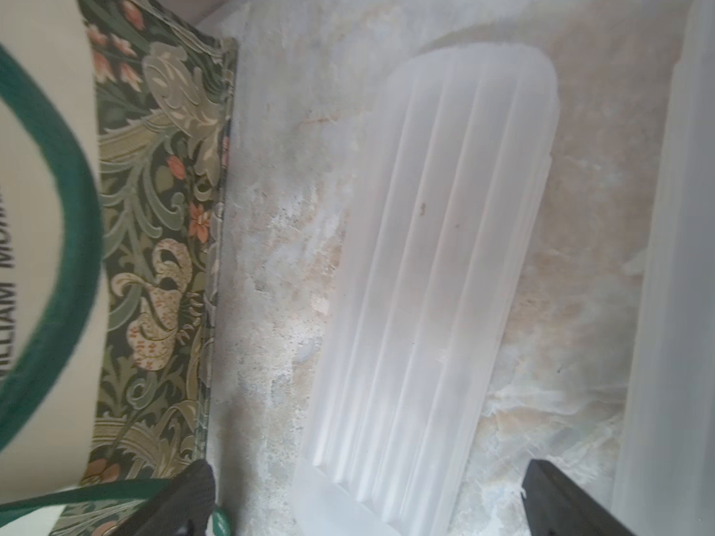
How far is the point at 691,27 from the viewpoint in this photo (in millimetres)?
100

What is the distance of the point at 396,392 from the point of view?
5.98 inches

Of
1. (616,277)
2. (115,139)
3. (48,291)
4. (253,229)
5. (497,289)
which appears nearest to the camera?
(616,277)

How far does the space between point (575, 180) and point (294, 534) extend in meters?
0.227

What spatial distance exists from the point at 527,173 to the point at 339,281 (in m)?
0.103

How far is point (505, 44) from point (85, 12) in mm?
214

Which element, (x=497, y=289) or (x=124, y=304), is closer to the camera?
(x=497, y=289)

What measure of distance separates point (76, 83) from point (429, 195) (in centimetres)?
18.7

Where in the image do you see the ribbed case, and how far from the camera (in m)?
(423, 293), 0.148 m

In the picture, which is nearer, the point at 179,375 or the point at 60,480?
the point at 60,480

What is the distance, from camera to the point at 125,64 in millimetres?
197

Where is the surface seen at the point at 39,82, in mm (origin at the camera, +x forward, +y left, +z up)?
(161, 149, 81)

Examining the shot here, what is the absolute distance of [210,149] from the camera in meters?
0.255

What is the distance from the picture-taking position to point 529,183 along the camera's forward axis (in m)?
0.126

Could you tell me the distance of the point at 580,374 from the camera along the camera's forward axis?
110 mm

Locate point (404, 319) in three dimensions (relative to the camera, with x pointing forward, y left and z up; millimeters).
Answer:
(153, -23, -24)

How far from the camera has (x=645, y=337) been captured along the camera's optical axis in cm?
10.0

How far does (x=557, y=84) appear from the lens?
12.2 centimetres
